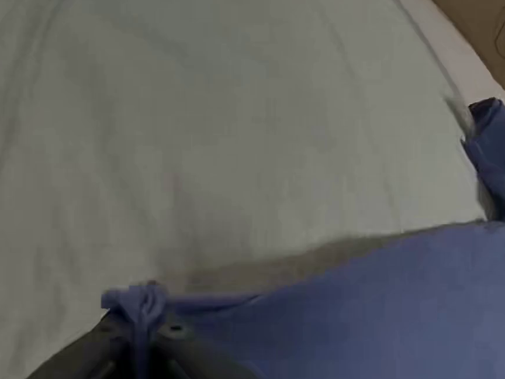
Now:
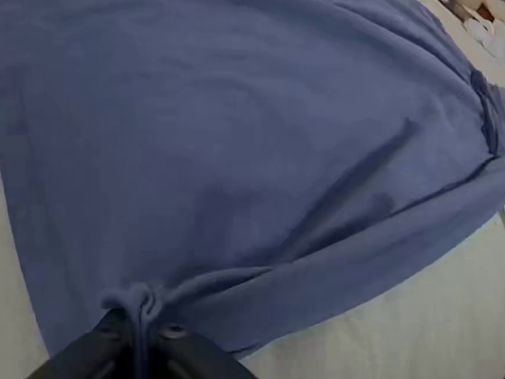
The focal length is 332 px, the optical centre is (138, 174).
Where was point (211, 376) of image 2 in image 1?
on the gripper
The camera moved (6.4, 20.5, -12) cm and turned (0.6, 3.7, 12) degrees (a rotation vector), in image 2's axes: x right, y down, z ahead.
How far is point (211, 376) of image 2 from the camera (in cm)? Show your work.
Match in image 1: it moves with the camera, so can't triangulate
Depth by eye ≈ 6.8 cm
